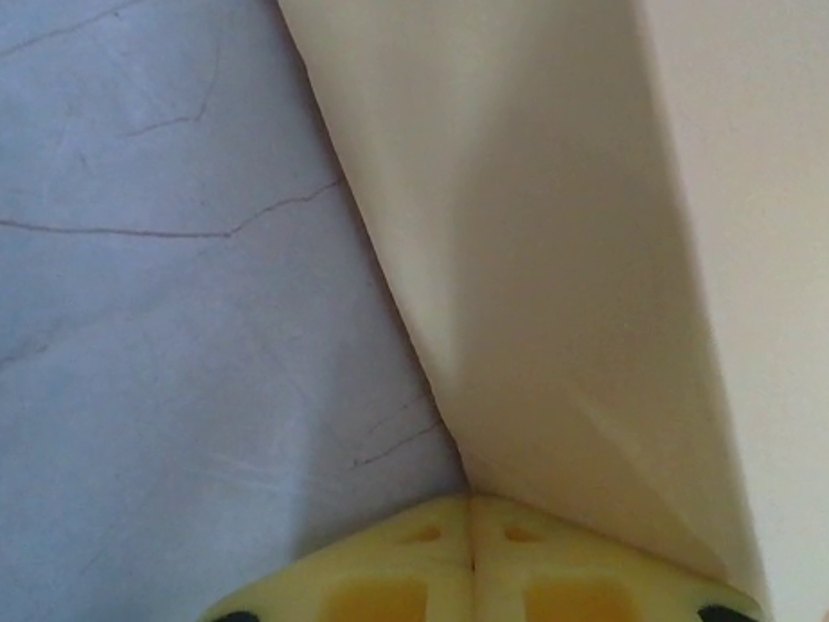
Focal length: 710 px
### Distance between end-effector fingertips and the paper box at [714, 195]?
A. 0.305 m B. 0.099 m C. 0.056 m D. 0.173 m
C.

